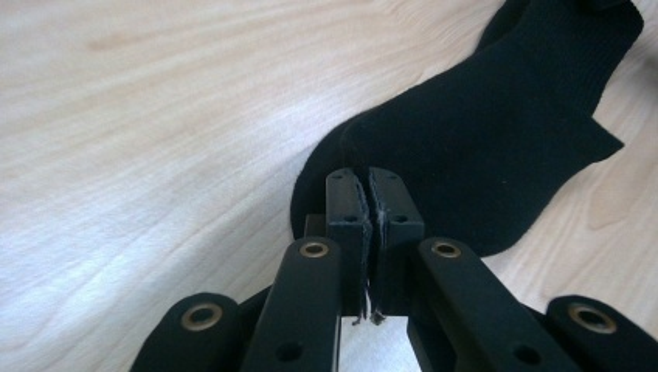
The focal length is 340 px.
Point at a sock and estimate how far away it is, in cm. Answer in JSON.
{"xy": [489, 134], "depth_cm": 18.5}
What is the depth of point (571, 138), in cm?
20.0
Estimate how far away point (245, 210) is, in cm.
14.3
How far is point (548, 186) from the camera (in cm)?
18.4
